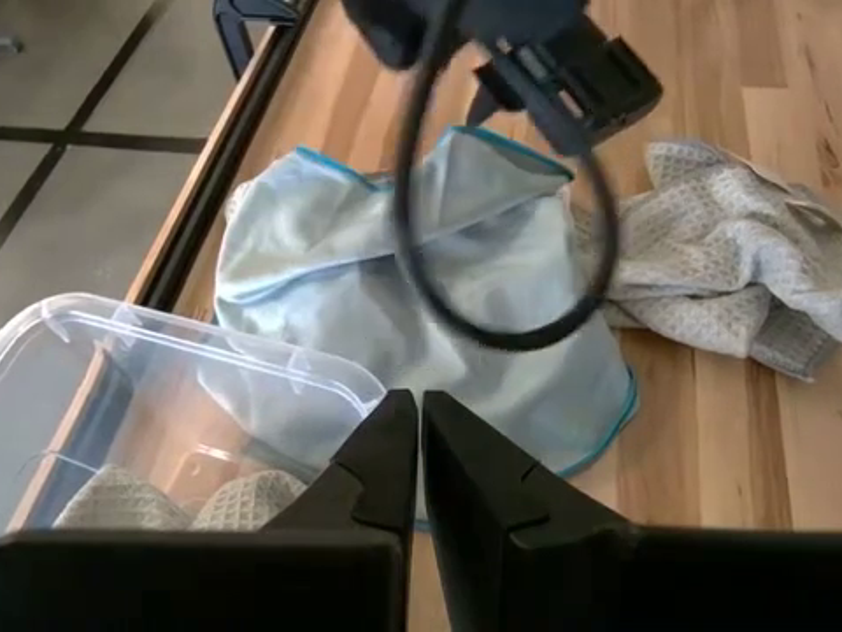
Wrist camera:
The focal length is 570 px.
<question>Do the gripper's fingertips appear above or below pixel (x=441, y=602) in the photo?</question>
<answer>The gripper's fingertips appear above pixel (x=441, y=602) in the photo.</answer>
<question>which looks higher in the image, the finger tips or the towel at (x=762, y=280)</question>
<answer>In the image, the towel at (x=762, y=280) appears higher than the finger tips.</answer>
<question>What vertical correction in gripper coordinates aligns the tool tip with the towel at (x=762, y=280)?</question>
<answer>In the gripper's frame, the vertical correction needed to align with the towel at (x=762, y=280) is 3.0 centimeters down.</answer>
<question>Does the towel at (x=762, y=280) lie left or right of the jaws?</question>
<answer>Measured against the claw, the towel at (x=762, y=280) lies right.</answer>
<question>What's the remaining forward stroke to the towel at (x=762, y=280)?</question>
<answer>In the pointing direction, the distance still to close between the jaws and the towel at (x=762, y=280) is 20.8 centimeters.</answer>
